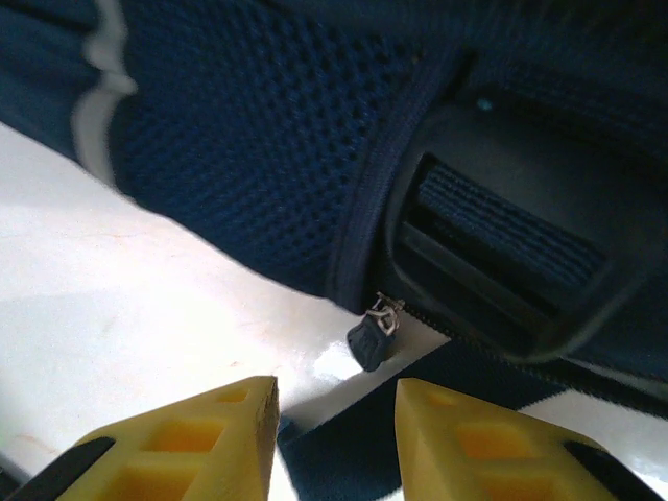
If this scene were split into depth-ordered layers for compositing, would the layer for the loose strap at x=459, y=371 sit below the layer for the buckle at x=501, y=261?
yes
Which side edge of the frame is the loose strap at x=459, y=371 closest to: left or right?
right
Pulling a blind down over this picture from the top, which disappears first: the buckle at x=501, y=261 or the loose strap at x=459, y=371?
the buckle
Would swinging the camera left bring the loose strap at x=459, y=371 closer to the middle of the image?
no
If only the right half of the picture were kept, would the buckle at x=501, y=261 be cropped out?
no
